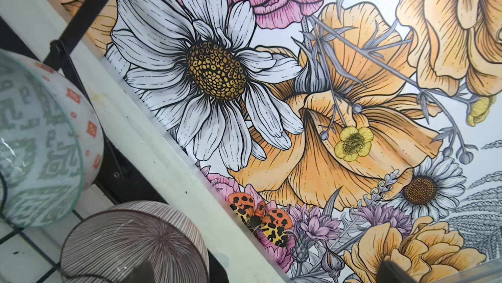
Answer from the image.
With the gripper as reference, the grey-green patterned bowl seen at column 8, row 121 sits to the left.
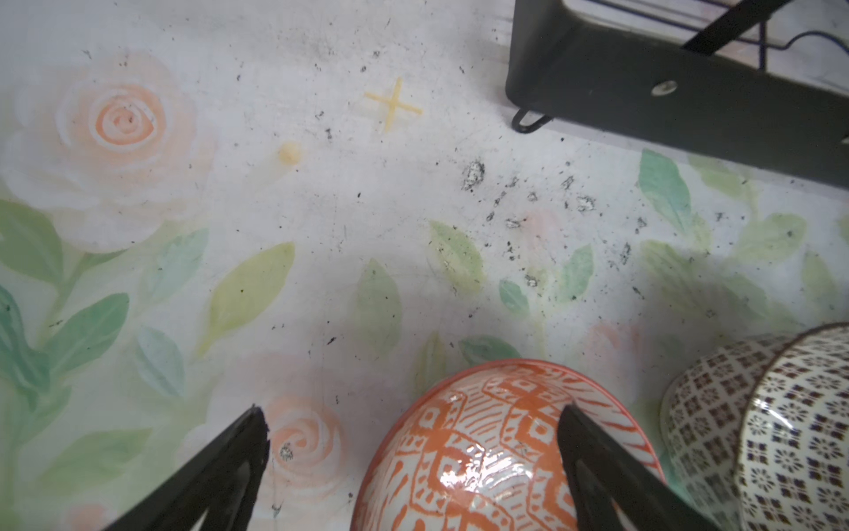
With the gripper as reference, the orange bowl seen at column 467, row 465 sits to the right.
